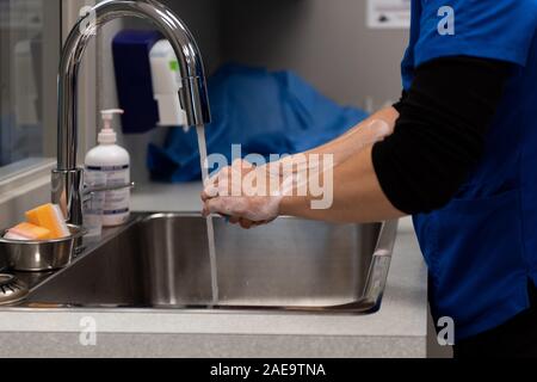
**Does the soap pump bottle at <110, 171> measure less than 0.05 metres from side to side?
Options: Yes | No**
No

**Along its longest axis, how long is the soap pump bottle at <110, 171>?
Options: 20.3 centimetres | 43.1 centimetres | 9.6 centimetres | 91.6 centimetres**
20.3 centimetres

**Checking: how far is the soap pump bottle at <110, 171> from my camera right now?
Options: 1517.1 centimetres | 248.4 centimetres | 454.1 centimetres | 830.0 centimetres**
248.4 centimetres

